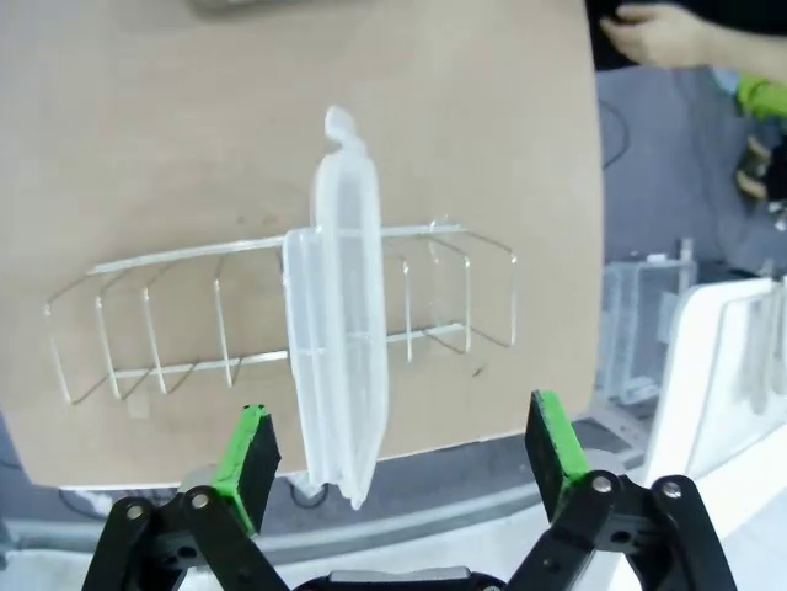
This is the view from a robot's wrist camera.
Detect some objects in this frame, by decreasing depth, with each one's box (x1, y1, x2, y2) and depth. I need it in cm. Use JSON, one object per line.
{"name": "clear plastic container", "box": [595, 259, 696, 404], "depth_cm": 153.0}
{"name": "clear plastic container", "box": [689, 291, 787, 478], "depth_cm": 57.7}
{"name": "metal wire rack", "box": [43, 223, 518, 405], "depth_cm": 39.3}

